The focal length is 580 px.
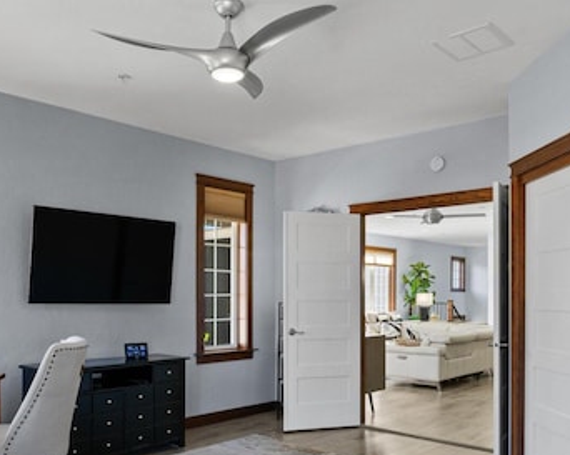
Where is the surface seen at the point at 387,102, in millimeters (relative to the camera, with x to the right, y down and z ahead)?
(791, -948, 4645)

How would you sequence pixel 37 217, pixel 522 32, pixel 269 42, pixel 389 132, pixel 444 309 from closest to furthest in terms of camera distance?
pixel 269 42
pixel 522 32
pixel 37 217
pixel 389 132
pixel 444 309

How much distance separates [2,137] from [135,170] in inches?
45.7

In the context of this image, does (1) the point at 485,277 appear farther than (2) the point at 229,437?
Yes

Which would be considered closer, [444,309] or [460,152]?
[460,152]

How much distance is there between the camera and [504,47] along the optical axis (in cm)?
365

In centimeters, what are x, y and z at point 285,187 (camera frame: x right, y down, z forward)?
(1, -42, 645)

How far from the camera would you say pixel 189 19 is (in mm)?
3256

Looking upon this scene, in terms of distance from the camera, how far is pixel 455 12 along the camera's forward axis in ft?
10.6

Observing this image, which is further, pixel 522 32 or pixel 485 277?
pixel 485 277

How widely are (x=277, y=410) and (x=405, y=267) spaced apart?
7.12 meters

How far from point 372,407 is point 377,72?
363 cm

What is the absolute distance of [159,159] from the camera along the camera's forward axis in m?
5.42

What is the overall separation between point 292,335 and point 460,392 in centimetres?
320

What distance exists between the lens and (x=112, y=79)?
4130mm

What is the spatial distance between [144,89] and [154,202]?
1278 mm

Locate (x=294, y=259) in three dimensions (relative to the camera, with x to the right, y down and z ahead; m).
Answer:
(0.09, 0.32, 5.54)

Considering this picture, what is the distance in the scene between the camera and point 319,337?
550 centimetres

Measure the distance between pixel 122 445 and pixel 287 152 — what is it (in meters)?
3.36

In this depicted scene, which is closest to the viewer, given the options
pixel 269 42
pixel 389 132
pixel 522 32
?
pixel 269 42

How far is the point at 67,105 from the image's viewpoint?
4708mm

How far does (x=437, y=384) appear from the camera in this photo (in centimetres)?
753

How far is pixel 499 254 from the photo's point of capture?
13.3 ft
